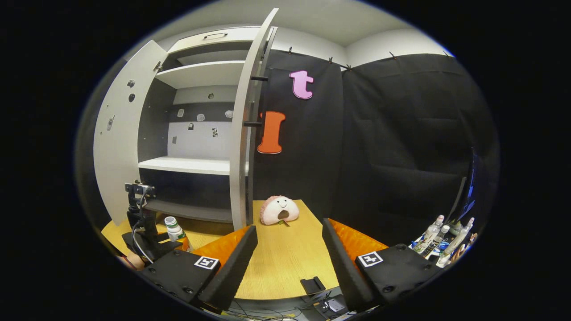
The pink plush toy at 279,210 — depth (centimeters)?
69.8 centimeters
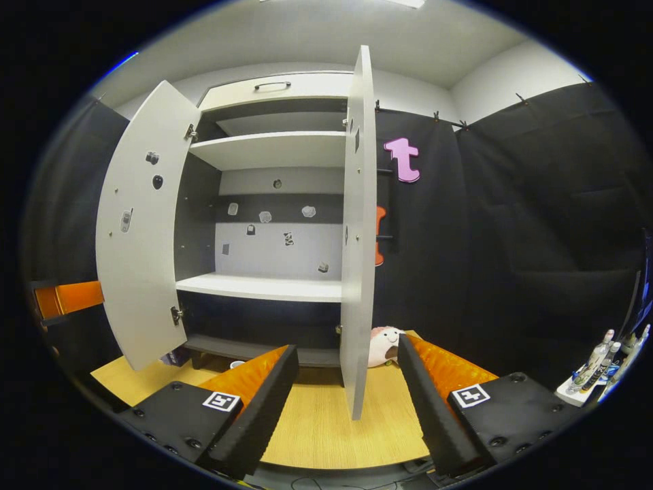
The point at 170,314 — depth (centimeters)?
44.7 centimeters
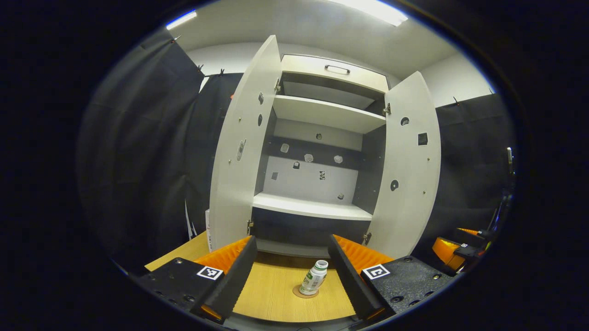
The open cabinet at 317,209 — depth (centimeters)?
53.3 centimeters
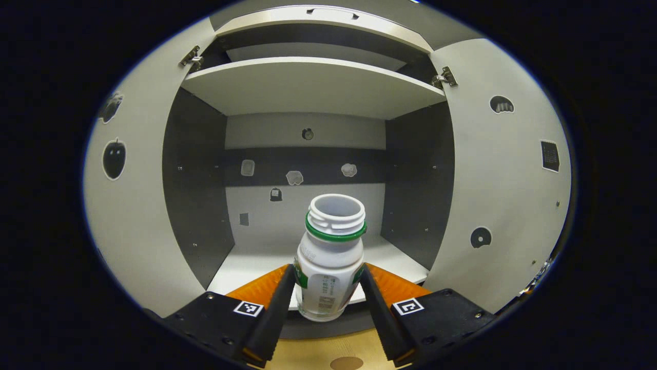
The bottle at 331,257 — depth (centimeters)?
8.9 centimeters
